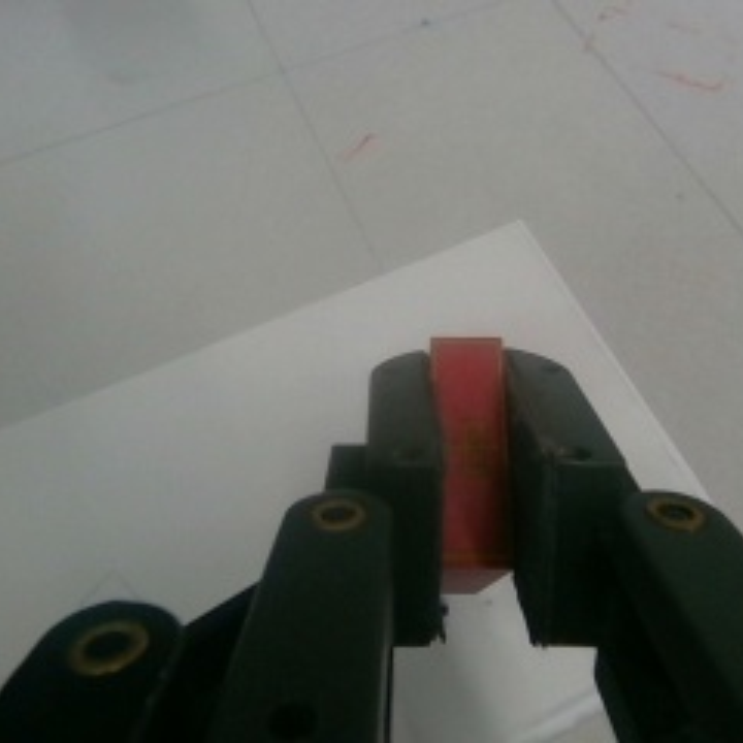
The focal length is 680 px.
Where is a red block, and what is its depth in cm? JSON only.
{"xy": [472, 450], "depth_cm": 9.5}
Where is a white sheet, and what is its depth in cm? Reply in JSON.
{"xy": [215, 450], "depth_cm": 15.6}
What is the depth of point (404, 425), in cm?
8.6
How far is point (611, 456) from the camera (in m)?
0.076
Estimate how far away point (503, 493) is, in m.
0.092
